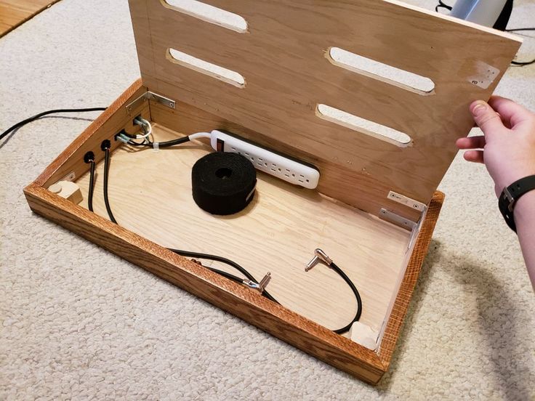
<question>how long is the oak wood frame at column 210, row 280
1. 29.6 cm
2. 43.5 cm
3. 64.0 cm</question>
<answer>3</answer>
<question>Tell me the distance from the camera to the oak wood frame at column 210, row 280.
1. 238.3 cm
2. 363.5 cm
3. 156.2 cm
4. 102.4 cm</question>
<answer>4</answer>
